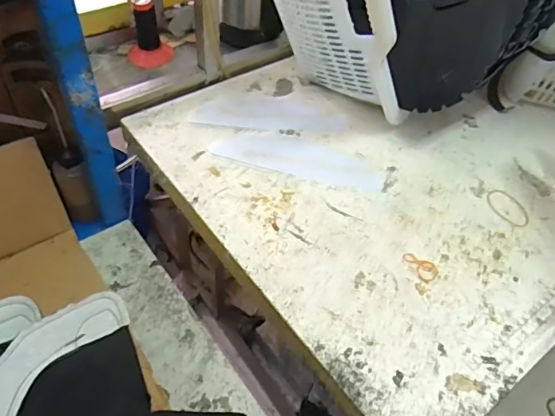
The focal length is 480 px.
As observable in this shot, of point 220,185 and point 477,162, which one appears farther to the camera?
point 477,162

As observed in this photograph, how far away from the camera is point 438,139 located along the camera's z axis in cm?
66.3

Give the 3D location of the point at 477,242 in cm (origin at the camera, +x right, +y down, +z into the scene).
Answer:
(22.7, 3.9, 55.0)

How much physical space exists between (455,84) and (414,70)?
5.3 centimetres

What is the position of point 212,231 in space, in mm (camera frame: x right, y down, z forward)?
(-73, 26, 534)

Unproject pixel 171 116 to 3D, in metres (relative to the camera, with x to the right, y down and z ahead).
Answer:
(-0.147, -0.127, 0.655)

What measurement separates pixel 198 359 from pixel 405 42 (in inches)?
18.49

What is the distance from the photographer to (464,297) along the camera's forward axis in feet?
1.65

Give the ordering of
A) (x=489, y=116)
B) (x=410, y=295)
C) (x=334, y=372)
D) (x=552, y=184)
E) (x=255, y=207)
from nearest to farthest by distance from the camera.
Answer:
(x=334, y=372)
(x=410, y=295)
(x=255, y=207)
(x=552, y=184)
(x=489, y=116)

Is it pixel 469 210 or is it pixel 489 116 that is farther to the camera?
pixel 489 116

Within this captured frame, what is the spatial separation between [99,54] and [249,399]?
57.9cm

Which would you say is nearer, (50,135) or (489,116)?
(50,135)

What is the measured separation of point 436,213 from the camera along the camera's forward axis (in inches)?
22.54

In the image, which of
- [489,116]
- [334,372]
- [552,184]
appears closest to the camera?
[334,372]

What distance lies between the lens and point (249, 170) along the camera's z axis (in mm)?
599

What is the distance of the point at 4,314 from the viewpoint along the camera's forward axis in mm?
360

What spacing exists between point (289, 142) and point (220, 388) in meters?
0.32

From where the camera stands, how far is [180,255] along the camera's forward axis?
53.61 inches

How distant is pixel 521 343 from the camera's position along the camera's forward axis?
47.1 cm

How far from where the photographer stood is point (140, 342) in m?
0.52

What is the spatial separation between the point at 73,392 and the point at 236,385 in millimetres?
190

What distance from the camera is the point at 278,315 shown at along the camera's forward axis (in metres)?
0.48

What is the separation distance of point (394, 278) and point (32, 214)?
42.5 cm
